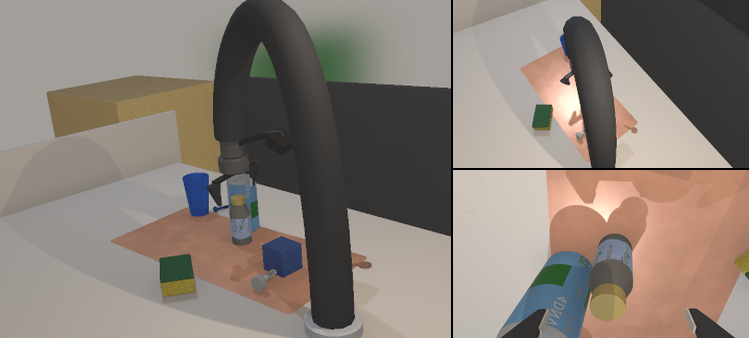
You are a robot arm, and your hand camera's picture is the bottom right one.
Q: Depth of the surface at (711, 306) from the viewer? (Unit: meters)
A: 0.283 meters
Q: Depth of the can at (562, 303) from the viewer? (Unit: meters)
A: 0.187 meters
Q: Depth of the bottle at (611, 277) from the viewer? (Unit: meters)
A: 0.176 meters
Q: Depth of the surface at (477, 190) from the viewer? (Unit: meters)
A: 0.241 meters
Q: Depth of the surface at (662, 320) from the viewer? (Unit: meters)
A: 0.307 meters
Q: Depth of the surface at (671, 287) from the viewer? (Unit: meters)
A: 0.275 meters
